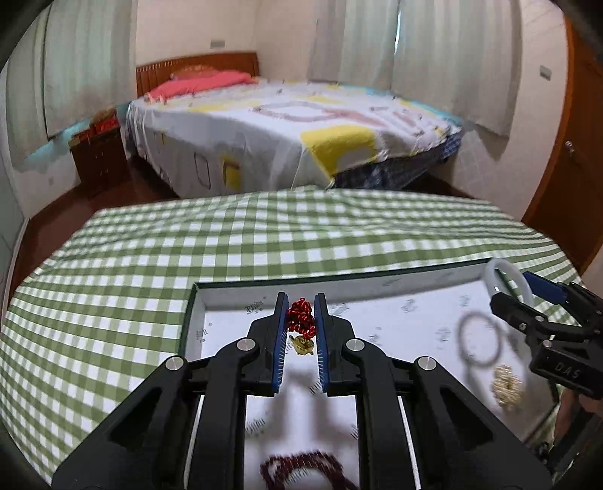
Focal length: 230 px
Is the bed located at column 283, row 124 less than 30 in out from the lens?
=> yep
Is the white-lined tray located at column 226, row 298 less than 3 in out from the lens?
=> nope
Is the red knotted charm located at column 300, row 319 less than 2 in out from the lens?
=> nope
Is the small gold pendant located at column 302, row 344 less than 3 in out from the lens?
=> nope
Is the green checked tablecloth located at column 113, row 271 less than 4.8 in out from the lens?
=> nope
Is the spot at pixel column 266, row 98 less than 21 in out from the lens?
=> nope
